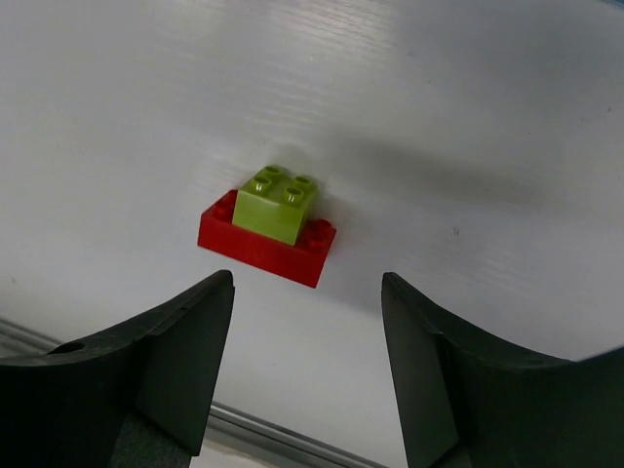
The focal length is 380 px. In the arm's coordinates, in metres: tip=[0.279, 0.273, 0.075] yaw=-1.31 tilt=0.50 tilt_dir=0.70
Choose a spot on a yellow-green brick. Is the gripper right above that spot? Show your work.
Yellow-green brick: pixel (274, 202)
Where the gripper would land: (329, 235)
Gap right in the picture ≈ -0.022 m
Gap up in the picture ≈ 0.020 m
Picture right, in the arm's axes = (cos(yaw), sin(yaw)) = (cos(-1.31), sin(-1.31)) = (0.258, -0.966)
Picture up, in the arm's axes = (-sin(yaw), cos(yaw)) = (0.966, 0.258)
Move = gap right · picture right + gap up · picture up = -0.022 · (0.258, -0.966) + 0.020 · (0.966, 0.258) = (0.014, 0.026) m
New position = tip + move = (0.279, 0.273) + (0.014, 0.026) = (0.293, 0.299) m
Distance to move = √(0.014² + 0.026²) = 0.030 m
Lined up (within 0.02 m)? 0.030 ≥ 0.02, so no
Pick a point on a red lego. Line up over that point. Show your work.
Red lego: pixel (297, 262)
Where the gripper would land: (329, 235)
Gap right in the picture ≈ -0.012 m
Gap up in the picture ≈ -0.009 m
Picture right, in the arm's axes = (cos(yaw), sin(yaw)) = (cos(-1.31), sin(-1.31)) = (0.258, -0.966)
Picture up, in the arm's axes = (-sin(yaw), cos(yaw)) = (0.966, 0.258)
Move = gap right · picture right + gap up · picture up = -0.012 · (0.258, -0.966) + (-0.009) · (0.966, 0.258) = (-0.012, 0.009) m
New position = tip + move = (0.279, 0.273) + (-0.012, 0.009) = (0.267, 0.282) m
Distance to move = √((-0.012)² + 0.009²) = 0.015 m
Lined up before the move (within 0.02 m)? 0.015 < 0.02, so yes
